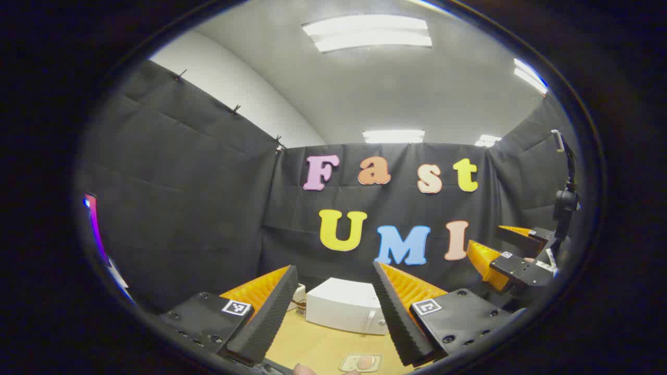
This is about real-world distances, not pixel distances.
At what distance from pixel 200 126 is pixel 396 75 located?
2.491 metres

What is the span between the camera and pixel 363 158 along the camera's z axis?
1405 mm

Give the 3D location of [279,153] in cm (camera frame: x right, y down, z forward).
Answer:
(-59.3, -46.1, 171.1)

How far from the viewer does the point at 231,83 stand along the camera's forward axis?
1.549 metres

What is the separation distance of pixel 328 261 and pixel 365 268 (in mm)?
285

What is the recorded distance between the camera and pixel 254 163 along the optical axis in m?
1.395

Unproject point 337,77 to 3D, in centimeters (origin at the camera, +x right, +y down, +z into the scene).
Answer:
(6.5, -199.9, 203.3)

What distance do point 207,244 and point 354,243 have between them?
1.071 meters

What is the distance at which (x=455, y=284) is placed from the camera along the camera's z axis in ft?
2.535

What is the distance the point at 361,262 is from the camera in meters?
1.109

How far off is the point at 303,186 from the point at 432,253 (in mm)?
1251

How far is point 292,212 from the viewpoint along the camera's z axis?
4.546 ft

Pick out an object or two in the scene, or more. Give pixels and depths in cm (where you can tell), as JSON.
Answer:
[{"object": "wooden table", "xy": [312, 349]}, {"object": "white microwave oven", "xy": [345, 311], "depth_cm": 57.6}]

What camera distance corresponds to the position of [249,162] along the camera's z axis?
1341mm

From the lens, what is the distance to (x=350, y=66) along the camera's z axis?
1747mm

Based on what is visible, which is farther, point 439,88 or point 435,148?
point 439,88

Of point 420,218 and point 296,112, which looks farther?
point 296,112
